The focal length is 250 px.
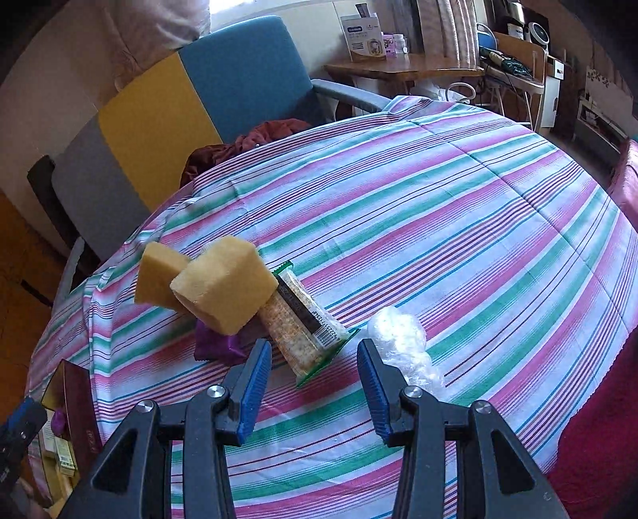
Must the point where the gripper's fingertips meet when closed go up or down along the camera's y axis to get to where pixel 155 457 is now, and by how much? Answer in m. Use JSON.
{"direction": "down", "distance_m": 0.017}

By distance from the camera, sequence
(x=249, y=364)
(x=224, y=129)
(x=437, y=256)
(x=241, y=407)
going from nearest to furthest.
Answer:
(x=241, y=407) < (x=249, y=364) < (x=437, y=256) < (x=224, y=129)

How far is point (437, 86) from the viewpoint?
60.8 cm

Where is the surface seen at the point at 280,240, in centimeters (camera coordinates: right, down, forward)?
(-3.8, -4.3, 27.7)

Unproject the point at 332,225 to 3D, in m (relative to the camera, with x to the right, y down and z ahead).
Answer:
(0.021, -0.059, 0.268)

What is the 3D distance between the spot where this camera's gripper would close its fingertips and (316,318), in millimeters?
55

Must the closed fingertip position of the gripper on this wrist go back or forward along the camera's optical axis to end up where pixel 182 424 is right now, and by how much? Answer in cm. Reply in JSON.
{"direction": "back", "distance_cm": 6.6}

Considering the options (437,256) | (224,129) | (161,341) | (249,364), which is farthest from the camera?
(224,129)

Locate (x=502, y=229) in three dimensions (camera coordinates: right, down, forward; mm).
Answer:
(206, -54, 206)

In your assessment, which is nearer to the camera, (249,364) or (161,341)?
(249,364)

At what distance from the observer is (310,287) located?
0.23 meters

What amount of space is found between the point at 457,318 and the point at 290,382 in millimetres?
147

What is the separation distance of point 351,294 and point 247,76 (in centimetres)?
82.6

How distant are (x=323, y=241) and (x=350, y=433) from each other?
18.7cm

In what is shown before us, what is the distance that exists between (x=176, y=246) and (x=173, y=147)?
0.60m

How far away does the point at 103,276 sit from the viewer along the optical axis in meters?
0.36

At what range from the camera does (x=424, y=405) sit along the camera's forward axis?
0.07 meters

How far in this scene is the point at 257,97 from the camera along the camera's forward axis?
2.135 ft

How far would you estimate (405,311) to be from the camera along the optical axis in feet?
0.64

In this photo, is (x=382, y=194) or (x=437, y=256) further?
(x=382, y=194)

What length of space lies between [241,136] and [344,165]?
1.226ft

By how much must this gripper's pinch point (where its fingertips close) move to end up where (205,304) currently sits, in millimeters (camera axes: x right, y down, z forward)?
(-73, -20, 23)

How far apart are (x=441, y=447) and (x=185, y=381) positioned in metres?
0.24

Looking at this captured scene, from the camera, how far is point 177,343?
9.30 inches

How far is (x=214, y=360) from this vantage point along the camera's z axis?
214mm

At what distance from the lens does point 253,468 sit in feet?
0.49

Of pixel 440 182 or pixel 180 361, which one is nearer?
pixel 180 361
